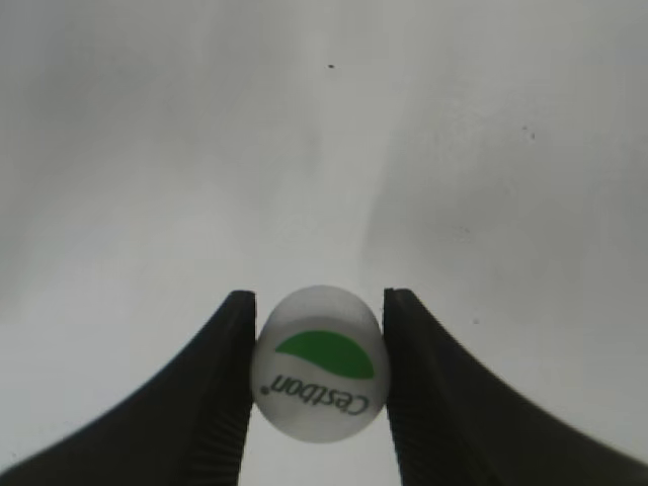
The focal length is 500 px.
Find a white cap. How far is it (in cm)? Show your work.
Position in the image: (320, 371)
Edges: (251, 364), (389, 364)
Size in the image = 389 - 251 = 138 px
True size ~ 2.8 cm
Distance from the camera = focal length * true size / size in the image = 500 * 2.8 / 138 = 10.1 cm
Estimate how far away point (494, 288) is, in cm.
18.2
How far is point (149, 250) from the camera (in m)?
0.177
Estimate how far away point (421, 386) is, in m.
0.083
